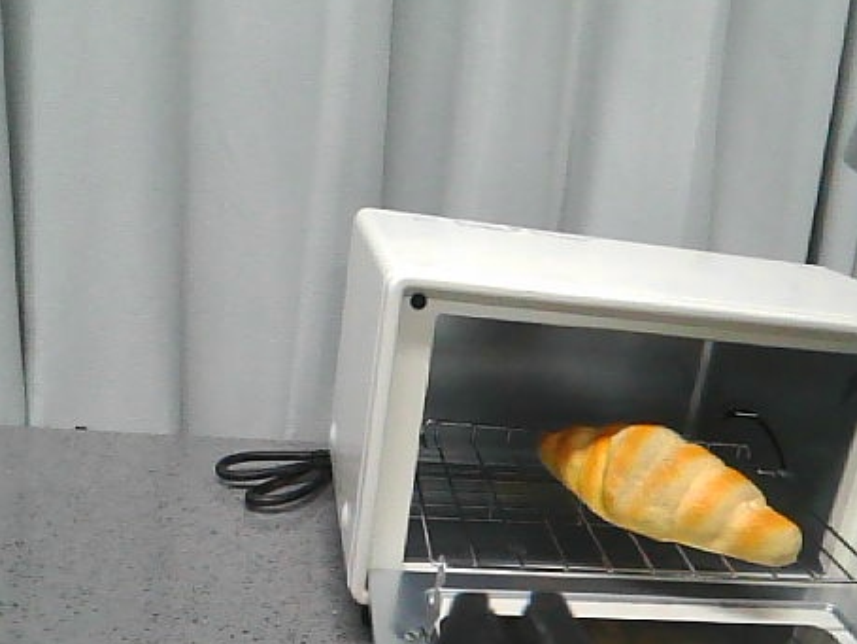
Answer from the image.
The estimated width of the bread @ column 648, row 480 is 0.055 m.
